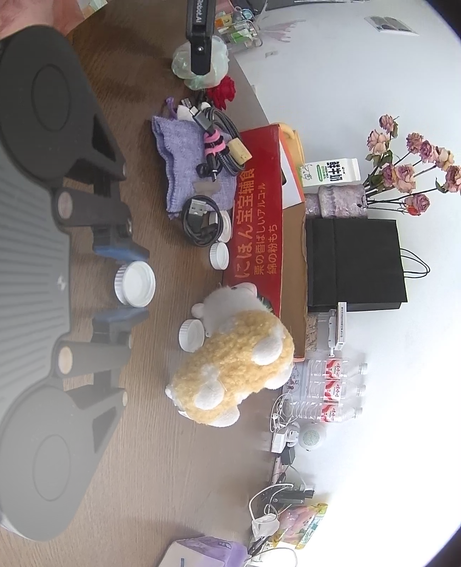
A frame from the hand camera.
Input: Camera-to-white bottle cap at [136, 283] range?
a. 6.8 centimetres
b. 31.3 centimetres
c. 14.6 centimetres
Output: c.
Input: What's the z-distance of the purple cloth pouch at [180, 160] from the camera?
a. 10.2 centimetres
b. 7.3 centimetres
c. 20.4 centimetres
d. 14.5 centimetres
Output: c.
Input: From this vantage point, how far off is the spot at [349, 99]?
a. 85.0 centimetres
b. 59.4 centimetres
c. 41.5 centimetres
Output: a.
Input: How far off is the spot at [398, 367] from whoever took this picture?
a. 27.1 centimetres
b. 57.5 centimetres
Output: b.
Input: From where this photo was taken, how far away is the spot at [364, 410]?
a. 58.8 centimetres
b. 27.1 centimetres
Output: a.
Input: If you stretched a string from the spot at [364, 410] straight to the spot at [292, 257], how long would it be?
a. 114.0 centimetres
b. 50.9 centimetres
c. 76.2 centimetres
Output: b.
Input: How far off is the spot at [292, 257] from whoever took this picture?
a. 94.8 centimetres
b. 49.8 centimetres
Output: b.
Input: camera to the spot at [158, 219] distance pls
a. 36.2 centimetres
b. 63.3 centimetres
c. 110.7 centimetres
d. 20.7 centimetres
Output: d.
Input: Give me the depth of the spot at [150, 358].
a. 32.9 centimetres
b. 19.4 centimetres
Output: b.
